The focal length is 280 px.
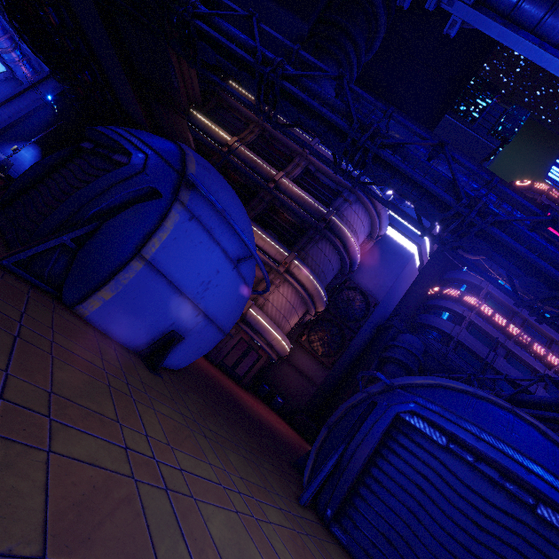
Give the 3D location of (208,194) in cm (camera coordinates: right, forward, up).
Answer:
(-163, 654, 195)

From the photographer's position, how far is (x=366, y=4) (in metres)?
25.9

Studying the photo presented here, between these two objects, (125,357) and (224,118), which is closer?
(125,357)

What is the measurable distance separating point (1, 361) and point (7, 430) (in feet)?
3.20

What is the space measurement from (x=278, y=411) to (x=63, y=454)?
2547 centimetres

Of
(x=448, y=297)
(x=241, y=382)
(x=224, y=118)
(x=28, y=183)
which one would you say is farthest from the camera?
(x=448, y=297)

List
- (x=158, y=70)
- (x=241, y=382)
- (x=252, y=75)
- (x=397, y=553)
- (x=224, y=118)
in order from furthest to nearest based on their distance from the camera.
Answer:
(x=224, y=118), (x=241, y=382), (x=158, y=70), (x=252, y=75), (x=397, y=553)

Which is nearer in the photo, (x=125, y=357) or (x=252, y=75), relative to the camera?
(x=125, y=357)

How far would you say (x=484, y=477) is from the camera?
6074 millimetres

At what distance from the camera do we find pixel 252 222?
68.9 feet

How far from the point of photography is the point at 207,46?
13.2m

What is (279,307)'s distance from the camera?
20546mm

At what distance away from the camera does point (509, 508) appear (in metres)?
5.70

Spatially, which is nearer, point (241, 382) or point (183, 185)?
point (183, 185)

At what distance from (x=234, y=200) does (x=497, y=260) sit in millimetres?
10679

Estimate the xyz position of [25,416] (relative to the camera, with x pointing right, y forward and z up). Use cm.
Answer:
(-216, 241, -117)

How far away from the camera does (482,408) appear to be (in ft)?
22.3

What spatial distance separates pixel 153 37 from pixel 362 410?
18861 millimetres

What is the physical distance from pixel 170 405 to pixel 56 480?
3.52m

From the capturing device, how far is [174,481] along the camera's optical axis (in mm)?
3298

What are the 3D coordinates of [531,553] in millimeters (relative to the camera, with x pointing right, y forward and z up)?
(4692, 5296, -5108)

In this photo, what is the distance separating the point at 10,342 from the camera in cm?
318

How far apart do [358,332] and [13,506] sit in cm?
2772
